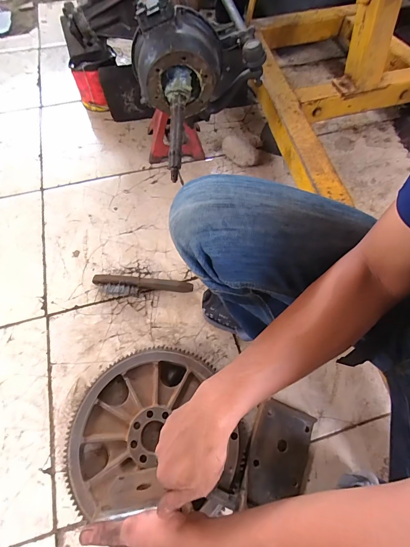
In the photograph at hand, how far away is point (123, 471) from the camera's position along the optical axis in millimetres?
552

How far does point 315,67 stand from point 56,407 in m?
1.408

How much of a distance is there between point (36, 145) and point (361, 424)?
1.148 meters

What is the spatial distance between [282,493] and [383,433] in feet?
0.762

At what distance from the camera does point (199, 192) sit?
31.4cm

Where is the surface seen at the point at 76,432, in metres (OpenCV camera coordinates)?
(-0.231, 0.287, 0.571)

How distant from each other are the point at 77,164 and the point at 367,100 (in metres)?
0.882

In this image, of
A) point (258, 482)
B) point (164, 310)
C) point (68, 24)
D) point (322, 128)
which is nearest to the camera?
point (258, 482)

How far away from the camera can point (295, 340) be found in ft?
1.005

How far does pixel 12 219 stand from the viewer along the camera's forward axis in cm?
83.9

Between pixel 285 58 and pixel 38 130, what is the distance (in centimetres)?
96.1

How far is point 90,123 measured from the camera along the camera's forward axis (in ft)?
3.392

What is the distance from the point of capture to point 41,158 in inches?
37.01

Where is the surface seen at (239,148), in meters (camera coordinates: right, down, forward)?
(0.104, -0.367, 0.884)

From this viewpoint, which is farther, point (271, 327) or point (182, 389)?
point (182, 389)

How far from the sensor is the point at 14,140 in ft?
3.212

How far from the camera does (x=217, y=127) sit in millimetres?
1036

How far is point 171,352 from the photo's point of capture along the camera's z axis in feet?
2.087

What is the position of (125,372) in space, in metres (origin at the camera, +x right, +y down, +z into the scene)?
(-0.158, 0.198, 0.630)

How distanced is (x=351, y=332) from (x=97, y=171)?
870mm

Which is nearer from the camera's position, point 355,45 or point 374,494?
point 374,494

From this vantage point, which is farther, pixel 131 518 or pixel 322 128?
pixel 322 128

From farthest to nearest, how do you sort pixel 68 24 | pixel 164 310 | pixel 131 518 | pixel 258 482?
pixel 68 24, pixel 164 310, pixel 258 482, pixel 131 518
